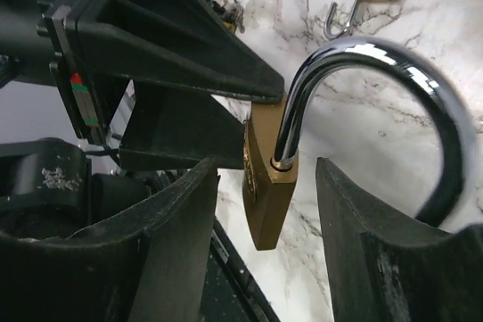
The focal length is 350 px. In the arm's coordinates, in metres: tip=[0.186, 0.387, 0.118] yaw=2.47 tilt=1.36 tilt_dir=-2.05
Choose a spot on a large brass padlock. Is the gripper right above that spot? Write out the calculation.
Large brass padlock: pixel (266, 128)
Where the gripper would land: (266, 167)
Offset right in the image ~ 0.013 m
Offset up in the image ~ 0.011 m
Image right, in the arm's axes = (cos(yaw), sin(yaw)) = (cos(2.47), sin(2.47)) = (-0.783, 0.622)
Image up, in the arm's axes = (-sin(yaw), cos(yaw)) = (-0.622, -0.783)
Move = offset right * image right + offset up * image up = 0.013 * (-0.783, 0.622) + 0.011 * (-0.622, -0.783) = (-0.017, -0.001) m
Goal = tip + move = (0.186, 0.387) + (-0.017, -0.001) = (0.169, 0.386) m
Length of the move = sqrt((-0.017)**2 + (-0.001)**2) = 0.017 m
Lined up (within 0.02 m)? 0.017 < 0.02, so yes
